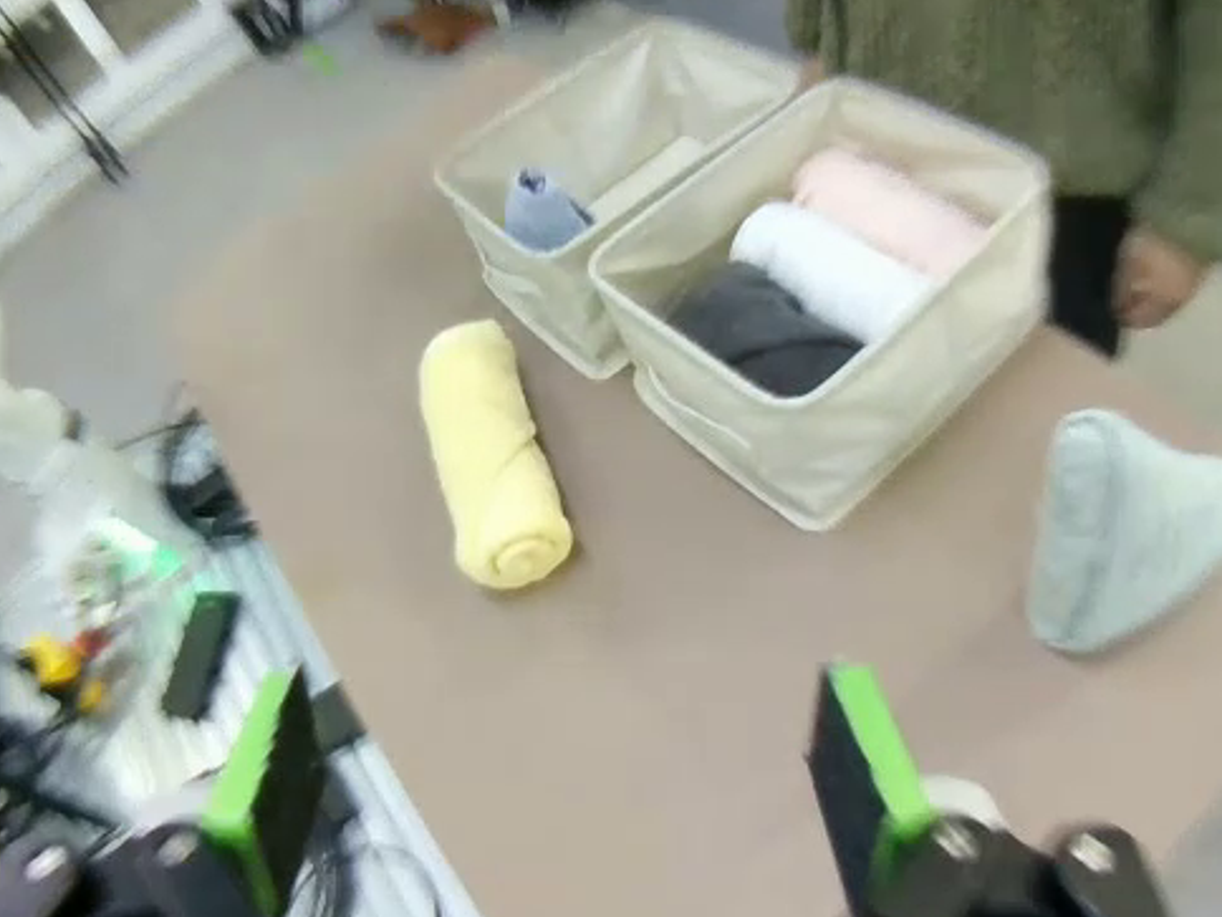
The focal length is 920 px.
### Does the yellow roll at [513, 539] measure less than 5 cm from side to side?
1. No 2. Yes
1.

### Find the distance between the yellow roll at [513, 539] and the camera.
1. 124 cm 2. 63 cm 3. 243 cm
2.

